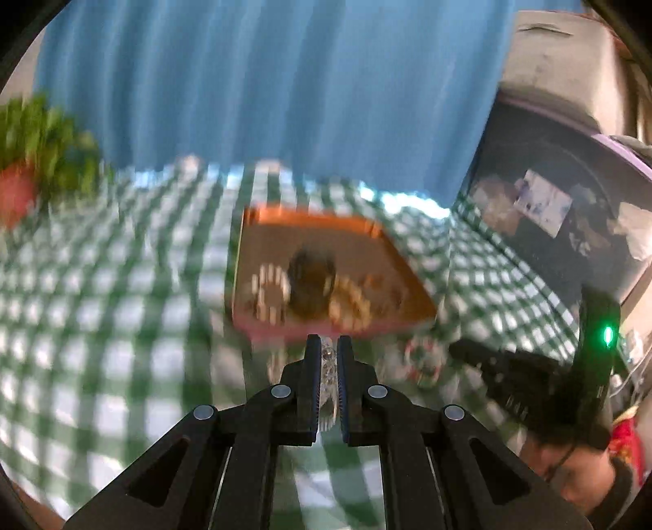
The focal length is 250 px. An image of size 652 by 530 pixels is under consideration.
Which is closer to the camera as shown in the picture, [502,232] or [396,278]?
[396,278]

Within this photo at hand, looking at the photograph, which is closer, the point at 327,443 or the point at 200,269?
the point at 327,443

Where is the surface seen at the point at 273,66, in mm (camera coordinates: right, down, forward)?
(-115, -448, 389)

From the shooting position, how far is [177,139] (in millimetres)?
446

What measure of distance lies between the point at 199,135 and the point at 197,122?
1.29 inches

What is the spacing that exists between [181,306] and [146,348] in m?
0.061

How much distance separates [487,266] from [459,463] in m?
0.556

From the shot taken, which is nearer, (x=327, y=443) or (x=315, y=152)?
(x=327, y=443)

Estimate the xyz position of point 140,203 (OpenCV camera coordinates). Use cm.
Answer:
(-34.7, -13.5, 35.8)

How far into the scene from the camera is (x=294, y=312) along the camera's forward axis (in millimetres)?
268

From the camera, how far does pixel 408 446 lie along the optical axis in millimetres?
49

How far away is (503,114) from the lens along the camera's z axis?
466mm

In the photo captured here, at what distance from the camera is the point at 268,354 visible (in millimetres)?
222

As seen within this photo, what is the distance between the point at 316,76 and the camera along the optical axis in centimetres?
40.4

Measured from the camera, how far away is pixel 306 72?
409 millimetres

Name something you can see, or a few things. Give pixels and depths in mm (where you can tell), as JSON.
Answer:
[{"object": "orange tray", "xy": [391, 265], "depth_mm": 393}, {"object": "blue curtain", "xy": [265, 90], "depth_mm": 424}, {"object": "clear bead bracelet", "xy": [327, 367]}]

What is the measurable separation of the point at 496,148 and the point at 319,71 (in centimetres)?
53.0

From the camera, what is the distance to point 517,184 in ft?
1.598
